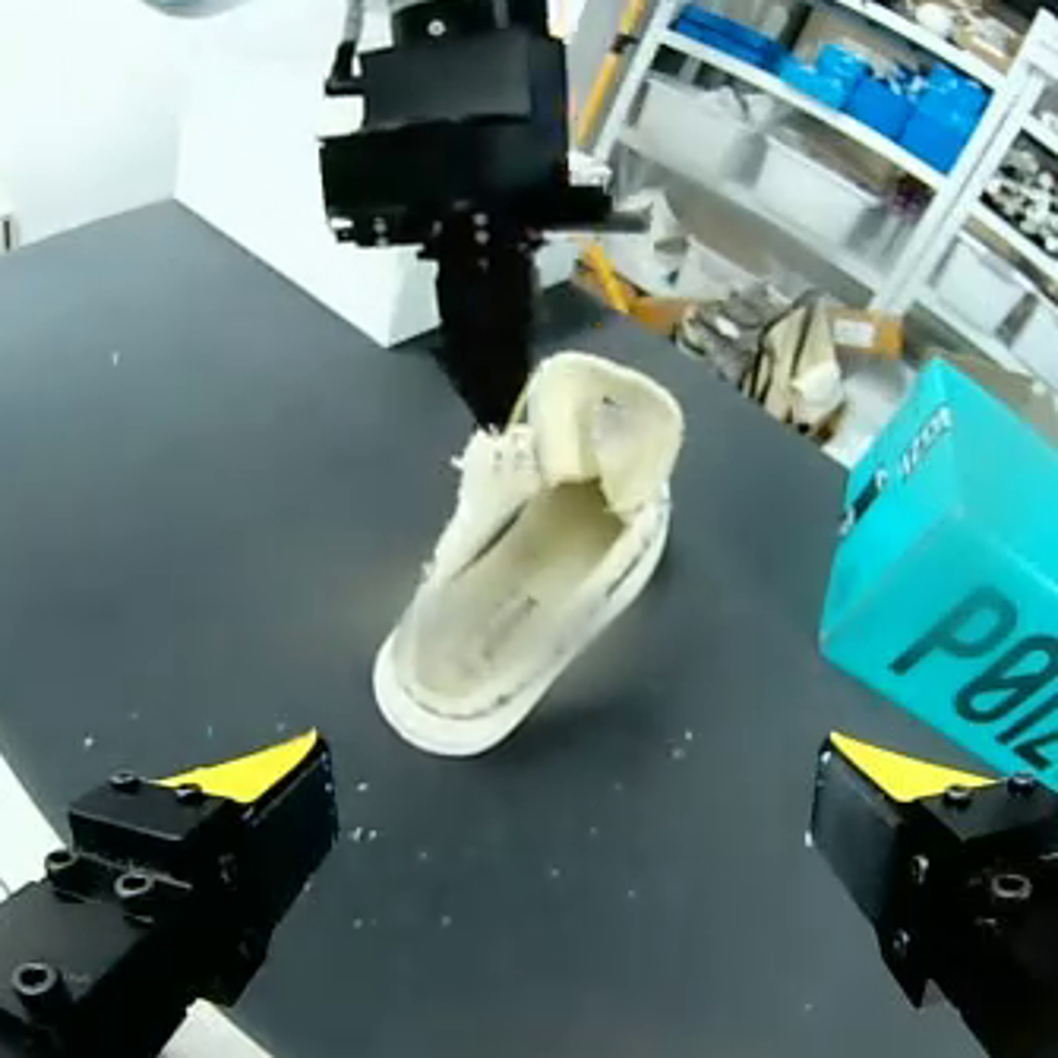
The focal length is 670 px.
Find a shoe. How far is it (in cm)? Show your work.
Position in the image: (519, 573)
Edges: (455, 756), (621, 367)
Apparent size = √((621 - 455)² + (756 - 367)²) = 423 px
Real size ≈ 21.8 cm
Depth = focal length · real size / apparent size = 670 · 21.8 / 423 = 34.5 cm
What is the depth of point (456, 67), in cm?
19.0
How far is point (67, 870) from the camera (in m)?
0.058
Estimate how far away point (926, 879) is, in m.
0.069
